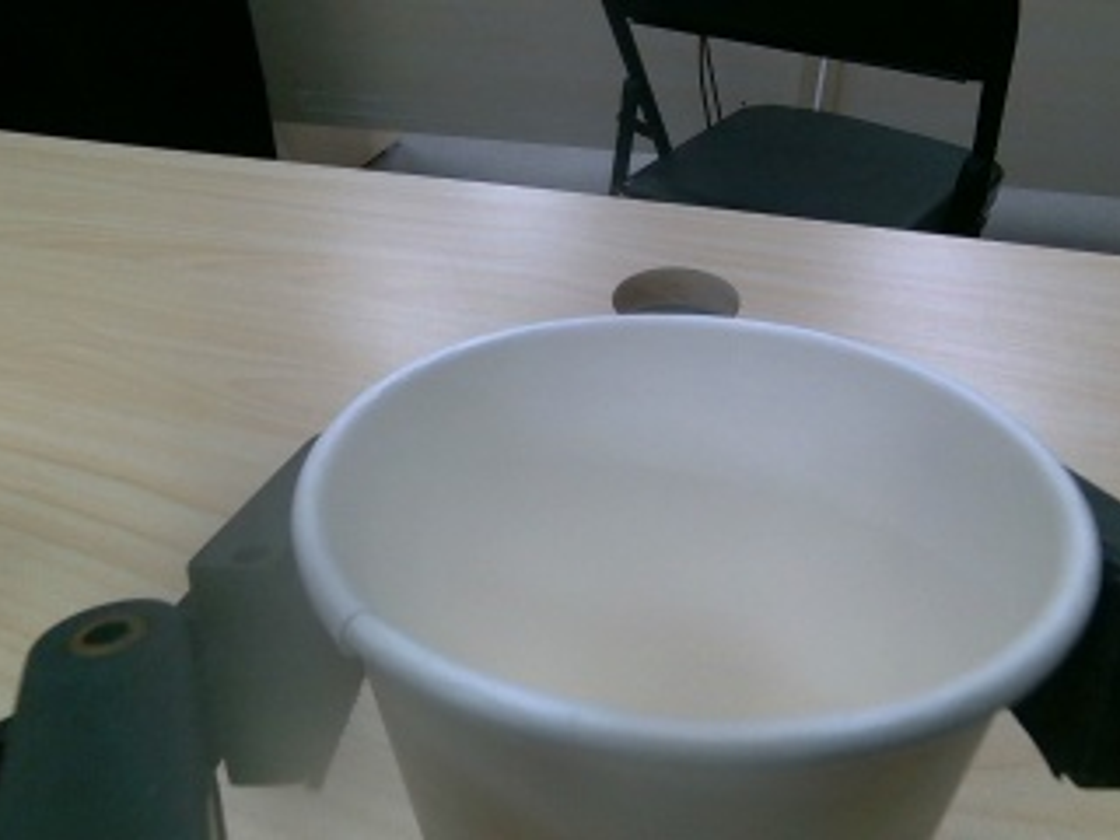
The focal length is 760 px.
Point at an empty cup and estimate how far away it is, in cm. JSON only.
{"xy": [694, 540], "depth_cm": 10.9}
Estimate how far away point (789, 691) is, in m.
0.100
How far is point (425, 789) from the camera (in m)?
0.067
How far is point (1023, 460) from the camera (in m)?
0.079
